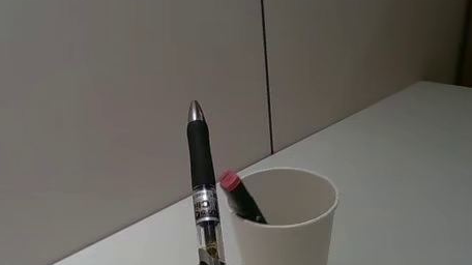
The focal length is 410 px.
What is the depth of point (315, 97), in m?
0.642
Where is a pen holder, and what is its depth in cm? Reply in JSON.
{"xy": [284, 252], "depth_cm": 28.8}
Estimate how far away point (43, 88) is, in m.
0.396
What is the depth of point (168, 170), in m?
0.514
